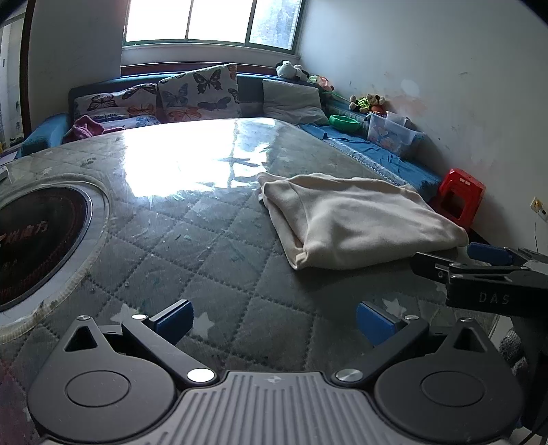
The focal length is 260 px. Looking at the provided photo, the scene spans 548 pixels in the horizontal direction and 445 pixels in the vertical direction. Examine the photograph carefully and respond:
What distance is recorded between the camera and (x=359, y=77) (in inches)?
81.61

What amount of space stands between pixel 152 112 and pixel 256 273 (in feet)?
5.777

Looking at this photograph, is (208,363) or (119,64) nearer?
(208,363)

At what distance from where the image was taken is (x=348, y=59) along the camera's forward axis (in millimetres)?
2079

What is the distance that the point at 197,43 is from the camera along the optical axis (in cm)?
193.7

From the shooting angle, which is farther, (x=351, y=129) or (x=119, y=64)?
(x=351, y=129)

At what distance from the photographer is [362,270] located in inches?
10.03

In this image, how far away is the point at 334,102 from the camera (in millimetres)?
2224

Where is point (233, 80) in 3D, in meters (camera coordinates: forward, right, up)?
(1.676, -0.323, 1.246)

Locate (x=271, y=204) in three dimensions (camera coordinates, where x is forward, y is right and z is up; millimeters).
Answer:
(291, -3, 42)

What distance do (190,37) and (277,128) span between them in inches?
95.91

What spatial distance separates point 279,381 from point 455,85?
90.89 inches

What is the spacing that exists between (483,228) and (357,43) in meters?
2.109

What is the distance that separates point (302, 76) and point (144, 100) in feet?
4.916

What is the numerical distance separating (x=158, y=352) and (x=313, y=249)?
0.553ft

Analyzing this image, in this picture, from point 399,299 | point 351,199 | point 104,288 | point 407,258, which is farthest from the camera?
point 351,199

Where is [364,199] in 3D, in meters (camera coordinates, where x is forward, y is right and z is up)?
(0.337, 0.124, 0.058)

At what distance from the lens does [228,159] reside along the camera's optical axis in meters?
0.414

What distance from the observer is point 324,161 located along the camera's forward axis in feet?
1.573

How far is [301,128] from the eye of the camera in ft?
6.281

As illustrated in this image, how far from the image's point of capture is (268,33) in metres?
2.298

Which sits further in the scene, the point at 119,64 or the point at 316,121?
the point at 316,121

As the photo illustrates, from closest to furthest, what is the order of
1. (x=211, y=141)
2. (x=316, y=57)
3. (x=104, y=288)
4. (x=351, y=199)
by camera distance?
1. (x=104, y=288)
2. (x=351, y=199)
3. (x=211, y=141)
4. (x=316, y=57)
